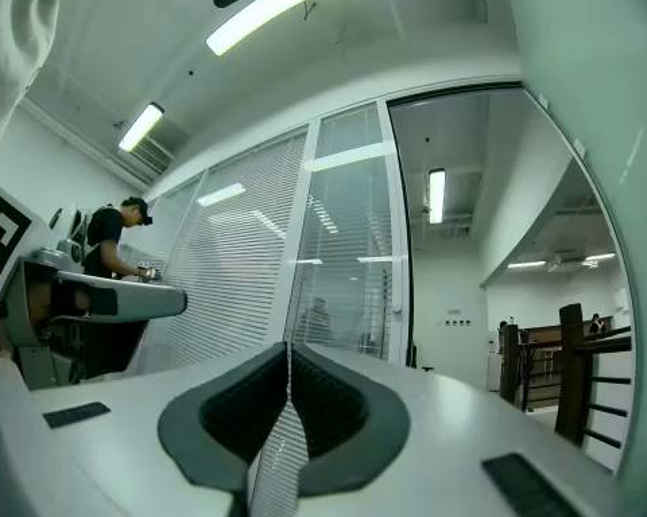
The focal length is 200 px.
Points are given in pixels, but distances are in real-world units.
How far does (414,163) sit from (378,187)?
2457mm

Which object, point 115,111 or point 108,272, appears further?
point 115,111

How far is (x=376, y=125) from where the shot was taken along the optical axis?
925mm

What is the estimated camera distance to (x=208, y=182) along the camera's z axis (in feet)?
5.02

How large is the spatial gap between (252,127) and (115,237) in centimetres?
142.3

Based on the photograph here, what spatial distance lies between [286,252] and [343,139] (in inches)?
26.96

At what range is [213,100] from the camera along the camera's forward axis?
195.4 centimetres

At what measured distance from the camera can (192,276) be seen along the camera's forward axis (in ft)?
3.65

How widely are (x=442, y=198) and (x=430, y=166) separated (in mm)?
695

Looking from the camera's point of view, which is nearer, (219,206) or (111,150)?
(219,206)

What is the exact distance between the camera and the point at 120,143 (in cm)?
163.7

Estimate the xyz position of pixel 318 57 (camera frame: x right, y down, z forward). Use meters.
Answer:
(0.043, -2.167, 1.618)

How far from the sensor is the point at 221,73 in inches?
65.18

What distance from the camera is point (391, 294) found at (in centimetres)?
64.5

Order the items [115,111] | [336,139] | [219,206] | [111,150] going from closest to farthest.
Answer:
1. [336,139]
2. [219,206]
3. [115,111]
4. [111,150]

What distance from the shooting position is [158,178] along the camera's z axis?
2528 millimetres

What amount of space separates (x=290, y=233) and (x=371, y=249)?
360mm

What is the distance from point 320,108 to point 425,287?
361.5cm

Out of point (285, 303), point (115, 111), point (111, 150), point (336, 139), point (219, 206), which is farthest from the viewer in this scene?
point (111, 150)

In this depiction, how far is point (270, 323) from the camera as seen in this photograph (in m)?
0.76

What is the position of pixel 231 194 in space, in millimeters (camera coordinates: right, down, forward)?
(-635, -446, 1268)

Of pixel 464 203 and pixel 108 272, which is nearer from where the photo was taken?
pixel 108 272

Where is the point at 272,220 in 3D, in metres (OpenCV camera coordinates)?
(-0.252, -0.194, 0.986)
